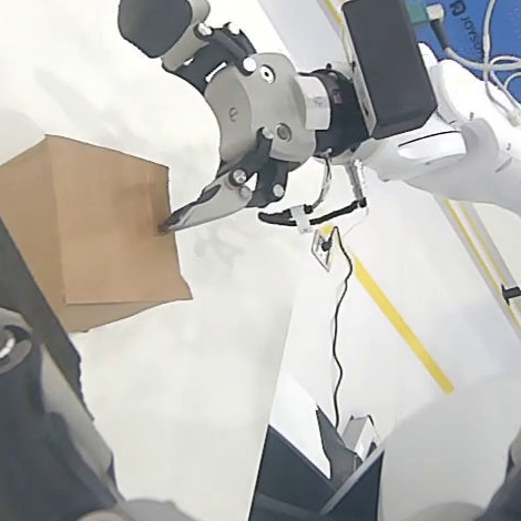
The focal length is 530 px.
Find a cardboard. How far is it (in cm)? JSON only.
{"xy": [81, 208], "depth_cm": 25.6}
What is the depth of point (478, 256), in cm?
395.1
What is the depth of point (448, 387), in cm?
251.9
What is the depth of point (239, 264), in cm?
48.5
